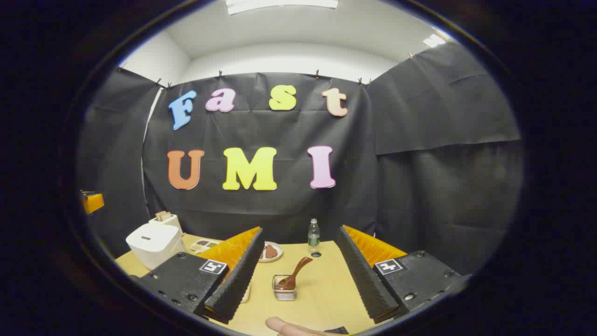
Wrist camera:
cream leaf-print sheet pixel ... No cream leaf-print sheet in view
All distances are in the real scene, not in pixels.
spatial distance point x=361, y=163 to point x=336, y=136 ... 27.2 centimeters
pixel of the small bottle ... x=313, y=233
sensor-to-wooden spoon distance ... 36.4 centimeters
